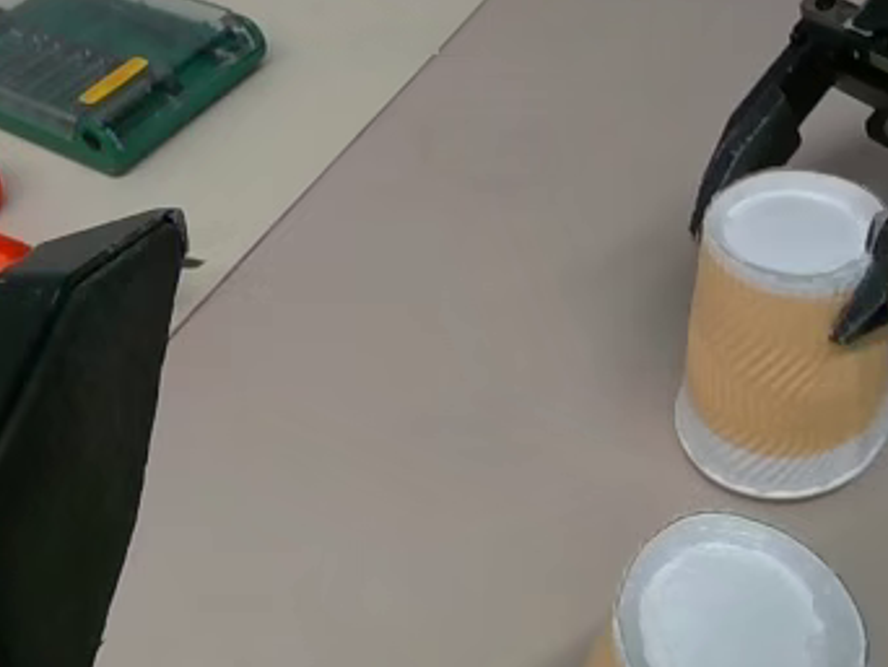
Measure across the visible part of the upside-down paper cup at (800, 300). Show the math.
Real span ≈ 10.3 cm
Opposite edges: (773, 500), (817, 176)
Span in the image = √((817 − 773)² + (500 − 176)²) = 327 px
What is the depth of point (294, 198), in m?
0.438
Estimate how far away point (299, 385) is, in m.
0.360
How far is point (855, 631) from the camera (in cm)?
20.3
